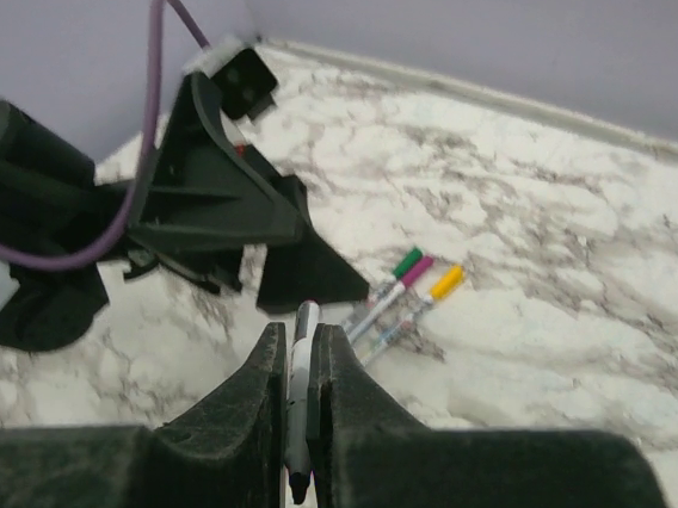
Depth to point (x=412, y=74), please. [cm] 72.1
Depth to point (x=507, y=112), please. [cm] 64.0
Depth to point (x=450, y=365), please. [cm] 43.9
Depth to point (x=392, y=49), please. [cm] 74.0
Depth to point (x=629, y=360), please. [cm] 41.6
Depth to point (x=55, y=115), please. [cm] 68.3
